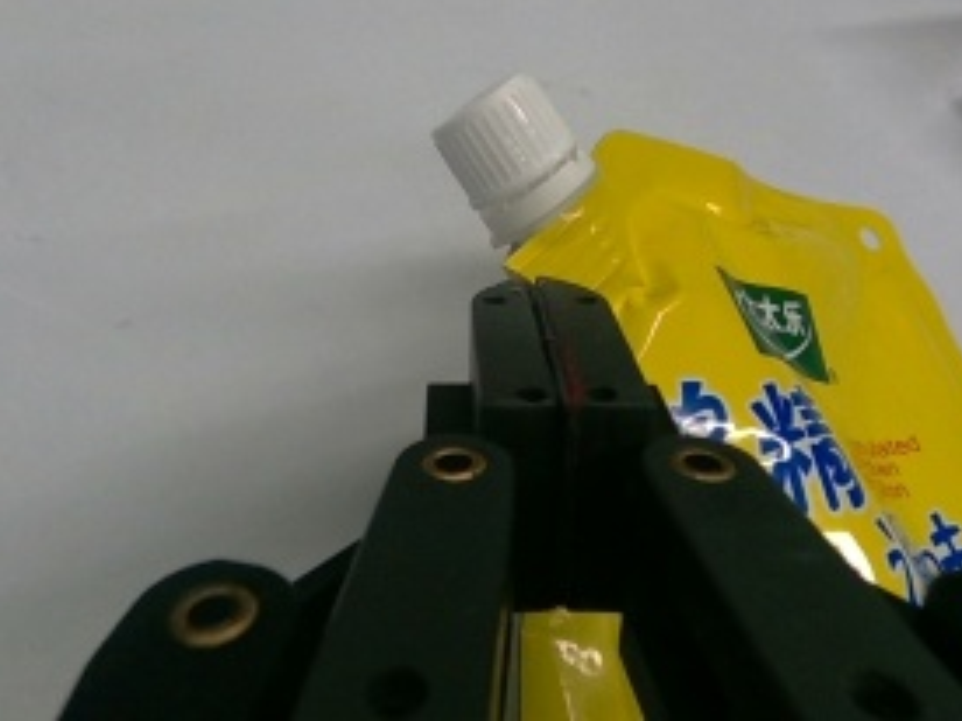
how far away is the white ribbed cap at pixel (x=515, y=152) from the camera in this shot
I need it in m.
0.108m
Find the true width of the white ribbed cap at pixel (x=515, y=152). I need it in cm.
1.8cm
